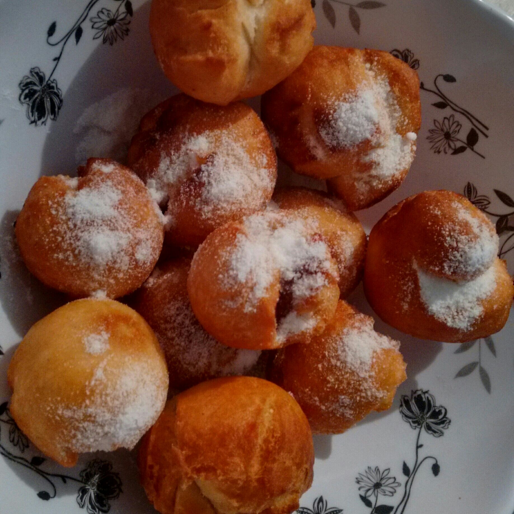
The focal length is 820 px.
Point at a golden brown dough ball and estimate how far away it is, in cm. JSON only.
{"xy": [87, 380], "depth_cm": 24.8}
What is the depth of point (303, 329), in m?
0.266
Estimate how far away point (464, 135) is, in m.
0.327
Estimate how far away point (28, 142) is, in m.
0.271
